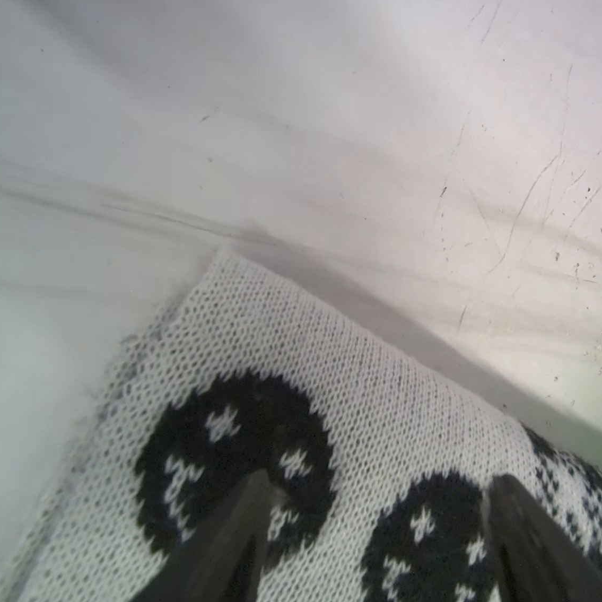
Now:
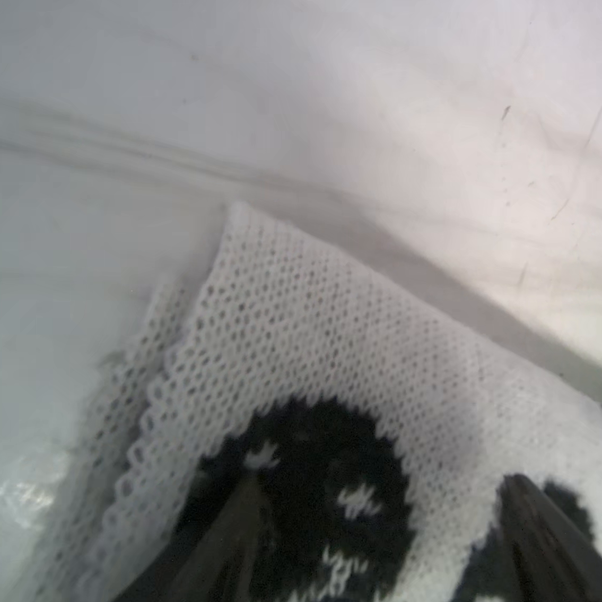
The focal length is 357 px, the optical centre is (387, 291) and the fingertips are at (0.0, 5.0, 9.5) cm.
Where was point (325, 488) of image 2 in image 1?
[273, 451]
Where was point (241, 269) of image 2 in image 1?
[218, 283]
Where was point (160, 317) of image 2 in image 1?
[164, 314]
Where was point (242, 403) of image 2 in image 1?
[207, 367]
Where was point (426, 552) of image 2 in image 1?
[343, 511]
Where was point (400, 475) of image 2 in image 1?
[326, 445]
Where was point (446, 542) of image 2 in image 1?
[359, 505]
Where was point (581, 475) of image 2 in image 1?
[486, 472]
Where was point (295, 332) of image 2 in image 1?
[251, 326]
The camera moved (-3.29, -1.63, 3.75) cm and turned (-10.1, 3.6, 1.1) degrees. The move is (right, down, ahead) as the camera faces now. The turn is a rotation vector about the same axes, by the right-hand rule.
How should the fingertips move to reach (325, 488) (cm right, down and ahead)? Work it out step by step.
In image 1: (273, 451)
Lens distortion: small
With the camera's turn undone = (273, 451) rotated by (10.1, -3.6, -1.1) degrees = (258, 385)
Parallax in y = 385 − 488 = -103 px
Pixels from centre = 385 − 291 = 94 px
Depth = (focal length × move down − pixels from centre × move ahead) ÷ parallax = (357 × (-1.63) − 94 × 3.75) ÷ (-103) = (-581.91 − 352.5) ÷ (-103) = -934.41 ÷ (-103) = 9.1 cm
Right of the camera ≈ -1.6 cm
Down from the camera ≈ 4.7 cm
From the fingertips = (right, down, depth) − fingertips = (-1.6, 4.7, 9.1) − (0.0, 5.0, 9.5) = (-1.6, -0.3, -0.4) cm
Would the fingertips close on that exact spot? yes
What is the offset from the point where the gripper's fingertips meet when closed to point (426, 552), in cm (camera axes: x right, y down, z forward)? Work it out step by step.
In image 1: (343, 511)
Lens distortion: small
With the camera's turn undone = (343, 511) rotated by (10.1, -3.6, -1.1) degrees = (328, 434)
Parallax in y = 434 − 552 = -118 px
Pixels from centre = 434 − 291 = 143 px
Depth = (focal length × move down − pixels from centre × move ahead) ÷ parallax = (357 × (-1.63) − 143 × 3.75) ÷ (-118) = (-581.91 − 536.25) ÷ (-118) = -1118.16 ÷ (-118) = 9.5 cm
Right of the camera ≈ 1.0 cm
Down from the camera ≈ 6.5 cm
From the fingertips = (right, down, depth) − fingertips = (1.0, 6.5, 9.5) − (0.0, 5.0, 9.5) = (1.0, 1.5, 0.0) cm
Would the fingertips close on that exact spot? maybe
